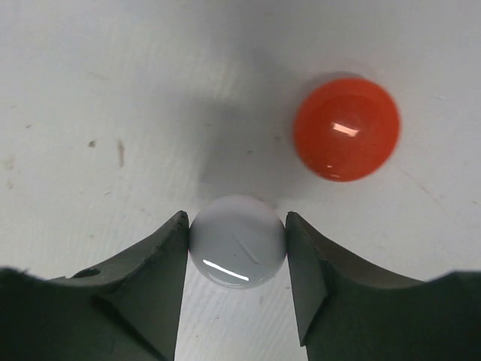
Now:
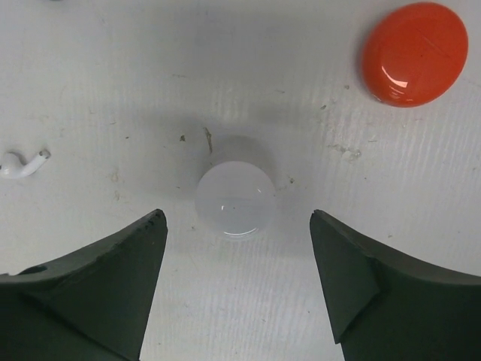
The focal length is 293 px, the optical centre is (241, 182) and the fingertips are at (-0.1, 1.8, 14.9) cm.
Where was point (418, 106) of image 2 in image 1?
[343, 182]
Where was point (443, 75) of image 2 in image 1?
[370, 160]
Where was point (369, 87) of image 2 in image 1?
[299, 153]
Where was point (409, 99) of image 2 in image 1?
[335, 175]
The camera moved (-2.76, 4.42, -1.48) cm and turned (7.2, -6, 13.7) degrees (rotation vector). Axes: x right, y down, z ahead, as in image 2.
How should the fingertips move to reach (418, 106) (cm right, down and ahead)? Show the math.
Same point in image 1: (343, 182)
Lens distortion: small
With the camera's turn undone = (343, 182) rotated by (-7.2, 6, -13.7) degrees = (380, 190)
Disparity in y = 190 - 106 = 84 px
Pixels from centre = 190 - 182 = 8 px
Depth = (focal length * move down - pixels from centre * move ahead) / disparity = (293 * 4.42 - 8 * (-1.48)) / 84 = (1295.06 - (-11.84)) / 84 = 1306.9 / 84 = 15.6 cm
Right of the camera = (x - centre x) * depth / focal length = (418 - 241) * 15.6 / 293 = 9.4 cm
Down from the camera = (y - centre y) * depth / focal length = (106 - 182) * 15.6 / 293 = -4.0 cm
Offset = (right, down, depth) - fingertips = (9.4, -4.0, 15.6) - (-0.1, 1.8, 14.9) = (9.5, -5.8, 0.7) cm
Between the fingers? no
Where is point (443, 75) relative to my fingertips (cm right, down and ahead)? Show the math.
Same point in image 1: (370, 160)
Lens distortion: small
With the camera's turn undone = (370, 160) rotated by (-7.2, 6, -13.7) degrees = (402, 161)
Disparity in y = 161 - 75 = 86 px
Pixels from centre = 161 - 182 = -21 px
Depth = (focal length * move down - pixels from centre * move ahead) / disparity = (293 * 4.42 - (-21) * (-1.48)) / 86 = (1295.06 - 31.08) / 86 = 1263.98 / 86 = 14.7 cm
Right of the camera = (x - centre x) * depth / focal length = (443 - 241) * 14.7 / 293 = 10.1 cm
Down from the camera = (y - centre y) * depth / focal length = (75 - 182) * 14.7 / 293 = -5.4 cm
Offset = (right, down, depth) - fingertips = (10.1, -5.4, 14.7) - (-0.1, 1.8, 14.9) = (10.2, -7.2, -0.2) cm
Between the fingers? no
